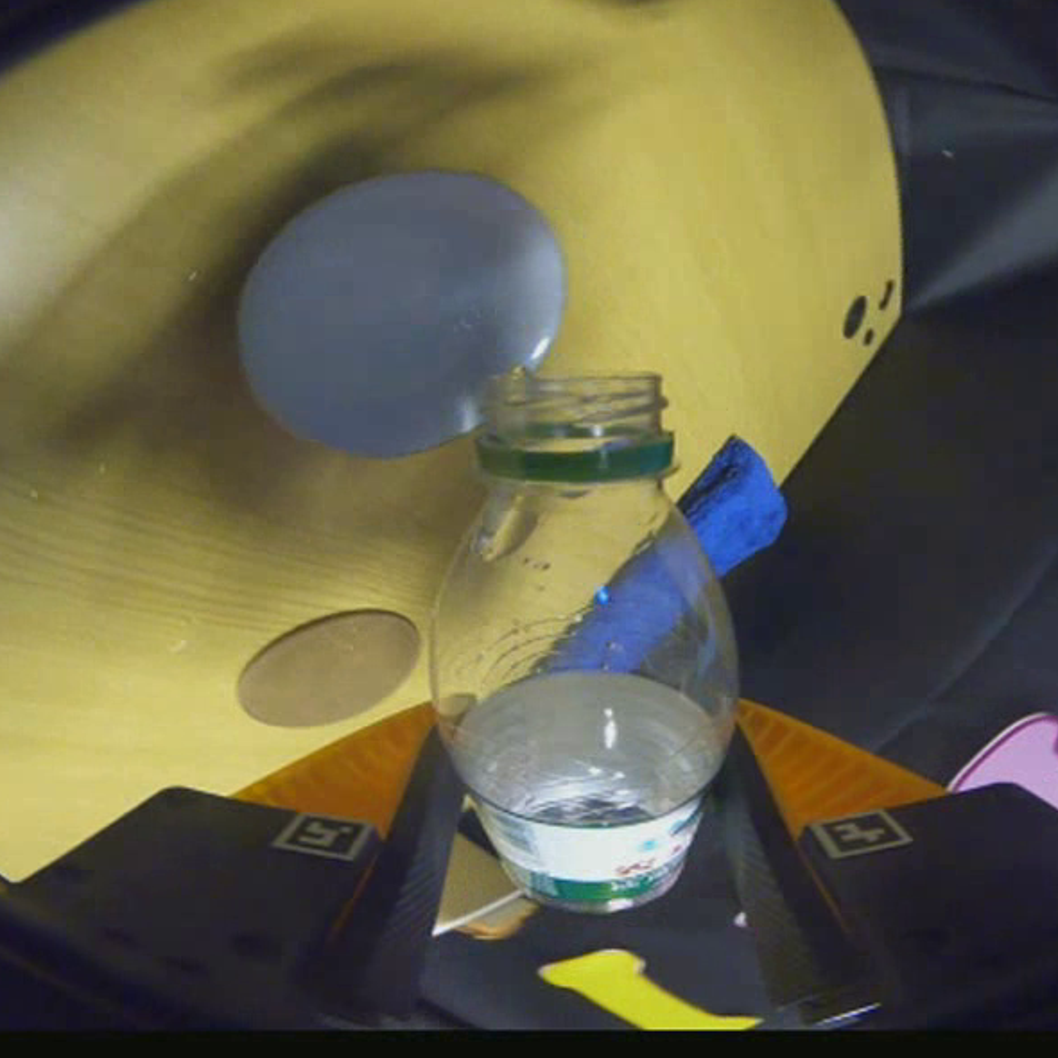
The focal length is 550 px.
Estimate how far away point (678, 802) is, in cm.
10.5
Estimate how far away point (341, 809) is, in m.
0.083
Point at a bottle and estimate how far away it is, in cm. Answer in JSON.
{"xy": [578, 619], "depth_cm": 9.6}
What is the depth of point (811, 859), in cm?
6.5
